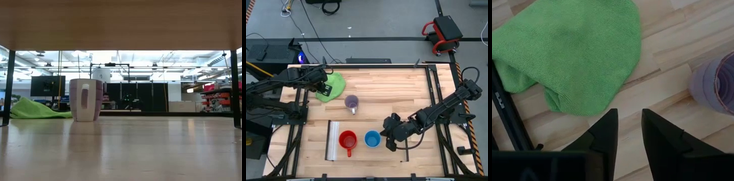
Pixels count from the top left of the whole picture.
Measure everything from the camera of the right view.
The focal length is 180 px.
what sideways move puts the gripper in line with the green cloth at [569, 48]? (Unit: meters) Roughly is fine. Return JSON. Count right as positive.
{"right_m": -0.08}
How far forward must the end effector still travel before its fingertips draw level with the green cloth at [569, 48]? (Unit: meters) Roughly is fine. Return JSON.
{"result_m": 0.19}
